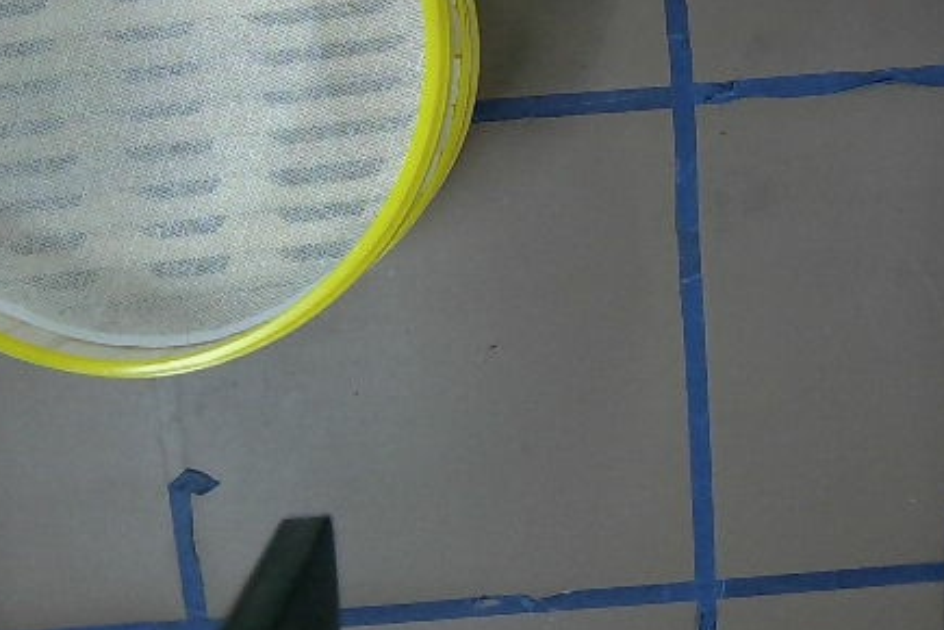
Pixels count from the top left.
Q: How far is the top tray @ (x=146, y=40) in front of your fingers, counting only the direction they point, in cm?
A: 20.2 centimetres.
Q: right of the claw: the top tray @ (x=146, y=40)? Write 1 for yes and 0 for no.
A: 0
